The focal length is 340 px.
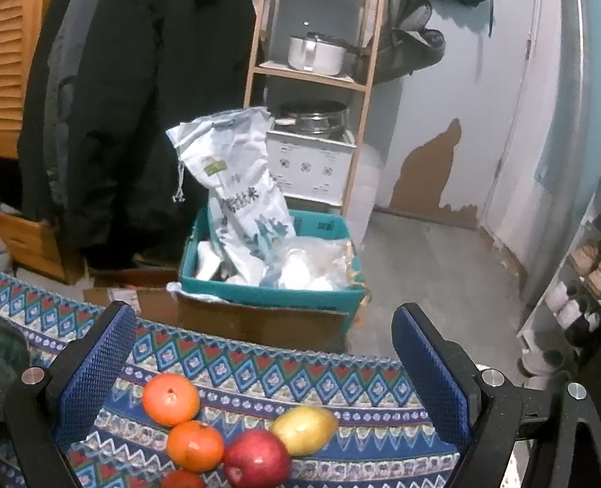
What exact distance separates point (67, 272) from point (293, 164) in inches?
30.29

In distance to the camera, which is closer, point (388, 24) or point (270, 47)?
point (388, 24)

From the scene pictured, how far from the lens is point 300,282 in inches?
25.73

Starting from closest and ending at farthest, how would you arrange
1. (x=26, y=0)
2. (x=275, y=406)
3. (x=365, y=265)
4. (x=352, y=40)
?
(x=275, y=406) → (x=26, y=0) → (x=352, y=40) → (x=365, y=265)

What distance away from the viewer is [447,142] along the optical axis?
1575 mm

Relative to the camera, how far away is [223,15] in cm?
69.9

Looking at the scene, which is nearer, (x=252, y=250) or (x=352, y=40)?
(x=252, y=250)

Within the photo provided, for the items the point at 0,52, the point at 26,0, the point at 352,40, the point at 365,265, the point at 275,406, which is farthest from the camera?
the point at 365,265

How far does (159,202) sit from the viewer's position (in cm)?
69.5

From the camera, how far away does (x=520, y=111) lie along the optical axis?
1425mm

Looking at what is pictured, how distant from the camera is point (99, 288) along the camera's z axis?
2.451 feet

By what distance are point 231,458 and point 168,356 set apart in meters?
0.179

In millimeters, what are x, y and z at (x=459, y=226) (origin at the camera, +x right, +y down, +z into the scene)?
(929, -84, 1819)

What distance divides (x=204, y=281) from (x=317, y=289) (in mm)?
212

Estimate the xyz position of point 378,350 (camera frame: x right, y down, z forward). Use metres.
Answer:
(0.247, 0.330, 1.001)

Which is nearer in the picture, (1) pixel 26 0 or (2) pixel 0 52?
(1) pixel 26 0

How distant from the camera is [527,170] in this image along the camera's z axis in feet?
4.743

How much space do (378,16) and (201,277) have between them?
2.373 feet

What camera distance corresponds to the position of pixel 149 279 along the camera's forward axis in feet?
2.839

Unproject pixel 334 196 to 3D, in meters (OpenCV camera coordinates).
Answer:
(0.087, -0.121, 0.856)

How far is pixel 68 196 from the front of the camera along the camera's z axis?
58.3 centimetres

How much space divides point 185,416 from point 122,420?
85mm

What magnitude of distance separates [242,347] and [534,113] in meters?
1.761
